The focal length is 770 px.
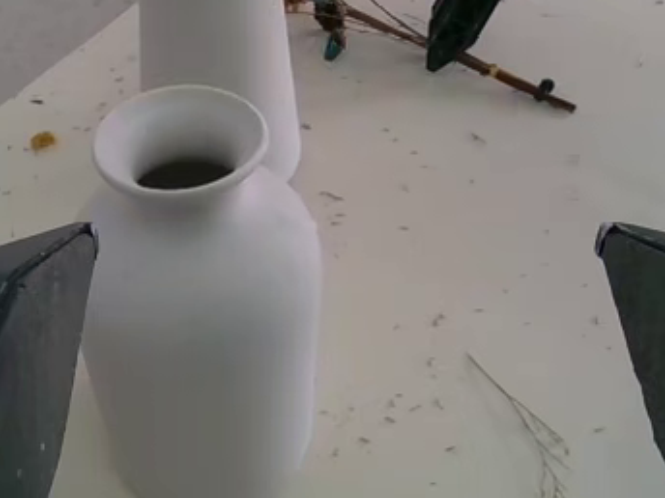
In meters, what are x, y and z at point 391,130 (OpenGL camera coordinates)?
(0.032, 0.066, -0.425)

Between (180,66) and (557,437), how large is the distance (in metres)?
0.210

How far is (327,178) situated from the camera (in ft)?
1.292

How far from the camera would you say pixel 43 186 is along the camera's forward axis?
378 millimetres

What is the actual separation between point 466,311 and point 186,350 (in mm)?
163

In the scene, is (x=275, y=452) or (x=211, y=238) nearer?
(x=211, y=238)

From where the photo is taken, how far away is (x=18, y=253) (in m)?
0.083

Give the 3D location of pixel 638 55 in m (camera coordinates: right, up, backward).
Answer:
(0.196, 0.125, -0.497)

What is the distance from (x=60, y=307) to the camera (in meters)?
0.087

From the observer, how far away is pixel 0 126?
410mm

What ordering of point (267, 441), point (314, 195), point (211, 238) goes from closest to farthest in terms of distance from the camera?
1. point (211, 238)
2. point (267, 441)
3. point (314, 195)

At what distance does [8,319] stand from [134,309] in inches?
5.04

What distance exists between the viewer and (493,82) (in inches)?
18.28

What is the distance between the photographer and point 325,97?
0.443 meters

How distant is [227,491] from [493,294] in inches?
5.97

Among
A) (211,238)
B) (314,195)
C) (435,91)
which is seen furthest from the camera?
(435,91)

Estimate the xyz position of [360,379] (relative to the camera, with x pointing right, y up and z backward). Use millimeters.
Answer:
(10, -51, -307)

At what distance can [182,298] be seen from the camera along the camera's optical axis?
19.5 centimetres

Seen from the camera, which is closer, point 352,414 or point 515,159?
point 352,414

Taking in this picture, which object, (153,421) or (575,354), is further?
(575,354)

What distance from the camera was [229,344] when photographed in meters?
0.208

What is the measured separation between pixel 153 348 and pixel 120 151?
0.174 ft

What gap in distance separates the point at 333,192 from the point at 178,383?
193 millimetres
